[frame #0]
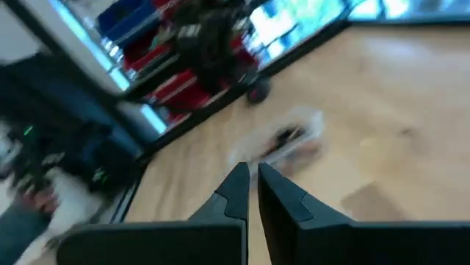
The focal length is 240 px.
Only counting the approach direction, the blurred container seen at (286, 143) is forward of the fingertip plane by 26.8 cm.
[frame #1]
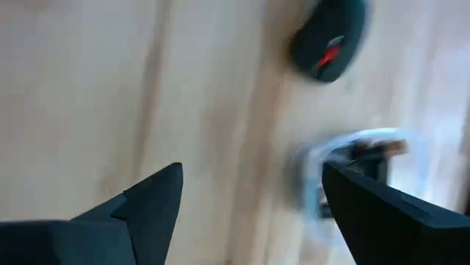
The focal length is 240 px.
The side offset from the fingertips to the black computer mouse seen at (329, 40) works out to 6.9 cm to the right.
